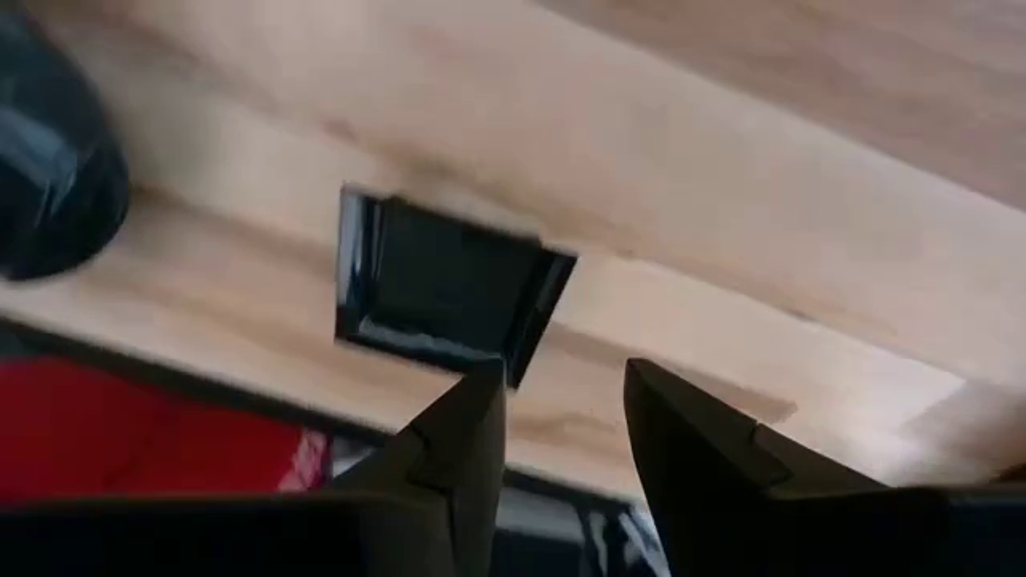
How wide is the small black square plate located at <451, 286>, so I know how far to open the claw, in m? The small black square plate located at <451, 286>: about 0.066 metres.
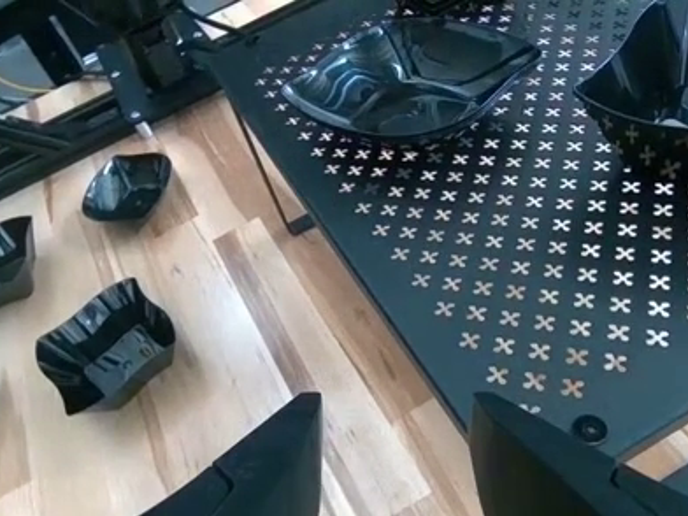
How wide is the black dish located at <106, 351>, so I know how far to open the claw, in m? The black dish located at <106, 351>: about 0.089 metres.
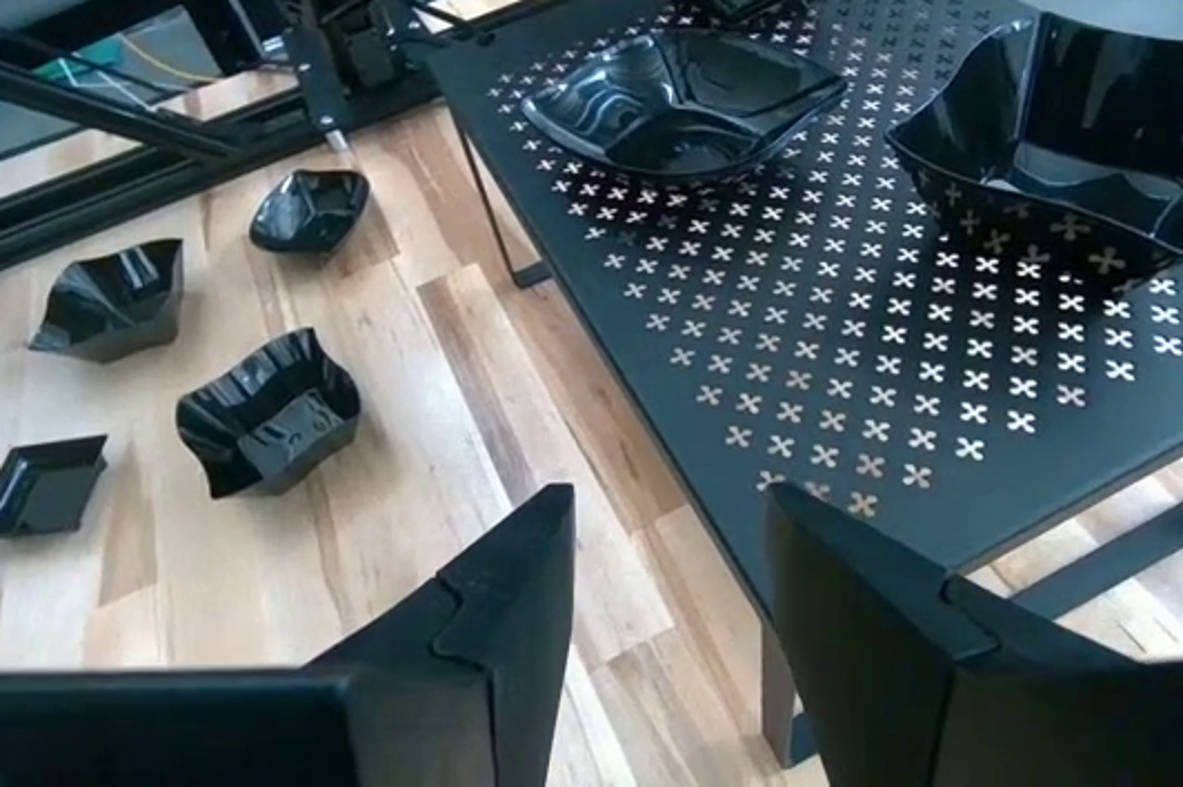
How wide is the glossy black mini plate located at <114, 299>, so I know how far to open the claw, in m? The glossy black mini plate located at <114, 299>: about 0.094 metres.
